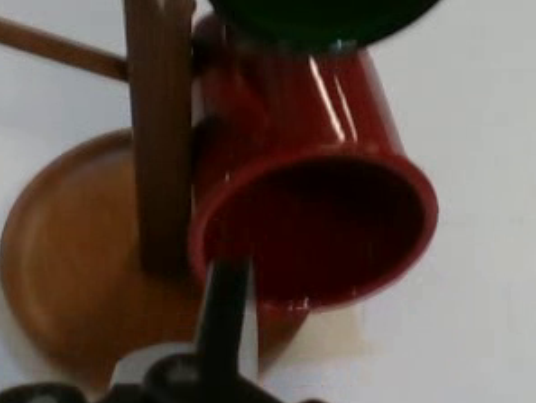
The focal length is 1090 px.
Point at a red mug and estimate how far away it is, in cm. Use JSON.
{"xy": [305, 187], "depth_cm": 50.1}
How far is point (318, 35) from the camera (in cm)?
35.2
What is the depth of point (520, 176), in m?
0.563
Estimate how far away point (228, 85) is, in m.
0.395
